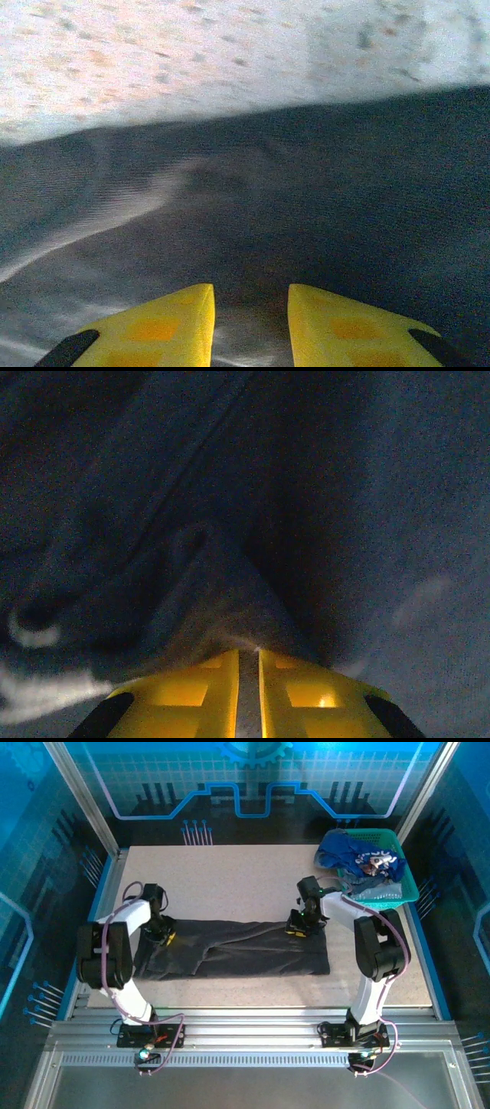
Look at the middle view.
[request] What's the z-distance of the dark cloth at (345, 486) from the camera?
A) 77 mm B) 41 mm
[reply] A) 77 mm
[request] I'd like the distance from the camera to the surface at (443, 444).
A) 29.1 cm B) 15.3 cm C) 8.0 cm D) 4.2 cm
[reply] C) 8.0 cm
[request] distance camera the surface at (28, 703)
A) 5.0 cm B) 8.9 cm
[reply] B) 8.9 cm
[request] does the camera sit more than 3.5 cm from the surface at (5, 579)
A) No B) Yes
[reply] B) Yes
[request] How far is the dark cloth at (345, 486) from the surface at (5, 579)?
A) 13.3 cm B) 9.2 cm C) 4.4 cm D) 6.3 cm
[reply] B) 9.2 cm
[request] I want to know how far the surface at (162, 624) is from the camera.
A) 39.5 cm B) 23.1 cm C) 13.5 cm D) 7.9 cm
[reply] D) 7.9 cm
